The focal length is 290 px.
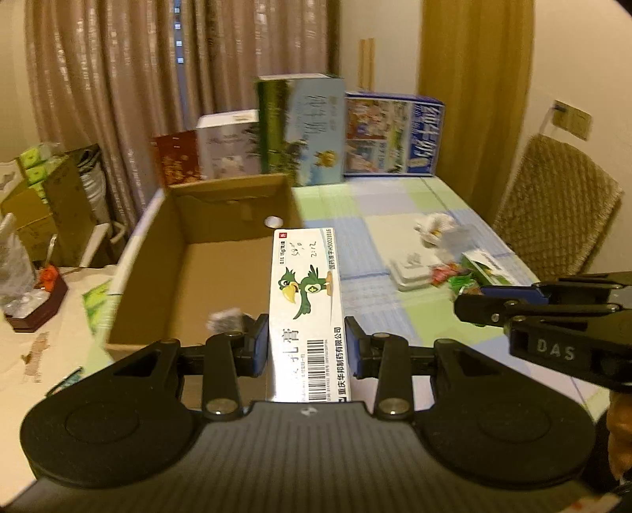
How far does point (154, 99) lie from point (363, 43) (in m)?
1.068

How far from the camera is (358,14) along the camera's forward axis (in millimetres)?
943

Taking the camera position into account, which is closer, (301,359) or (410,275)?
(301,359)

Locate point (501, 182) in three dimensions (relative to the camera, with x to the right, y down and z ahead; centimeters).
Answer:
(77.5, -26.9, 97.7)

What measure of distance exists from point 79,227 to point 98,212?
303mm

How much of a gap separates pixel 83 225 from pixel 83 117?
0.698 m

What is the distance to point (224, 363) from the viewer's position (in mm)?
80

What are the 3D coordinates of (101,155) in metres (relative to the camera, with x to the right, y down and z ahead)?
(-1.128, -0.516, 1.252)

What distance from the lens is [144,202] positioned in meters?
1.546

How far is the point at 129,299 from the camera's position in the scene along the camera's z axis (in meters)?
0.273

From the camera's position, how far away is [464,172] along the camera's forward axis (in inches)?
35.96

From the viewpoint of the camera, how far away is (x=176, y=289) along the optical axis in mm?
439

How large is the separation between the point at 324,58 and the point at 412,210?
3.674ft

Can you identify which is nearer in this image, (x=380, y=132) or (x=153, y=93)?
(x=380, y=132)

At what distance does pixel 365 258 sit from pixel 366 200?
0.212 meters

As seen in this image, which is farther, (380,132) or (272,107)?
(380,132)

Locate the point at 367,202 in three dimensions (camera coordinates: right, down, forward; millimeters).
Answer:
(135, -109, 662)

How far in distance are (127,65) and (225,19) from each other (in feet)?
1.826

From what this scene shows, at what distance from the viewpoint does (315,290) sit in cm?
14.1

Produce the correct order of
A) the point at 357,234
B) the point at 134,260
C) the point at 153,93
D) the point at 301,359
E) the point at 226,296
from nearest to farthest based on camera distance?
the point at 301,359 < the point at 134,260 < the point at 226,296 < the point at 357,234 < the point at 153,93

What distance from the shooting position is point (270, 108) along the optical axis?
0.579 meters

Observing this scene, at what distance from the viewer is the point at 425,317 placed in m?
0.401

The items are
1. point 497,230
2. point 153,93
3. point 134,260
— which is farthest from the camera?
point 153,93
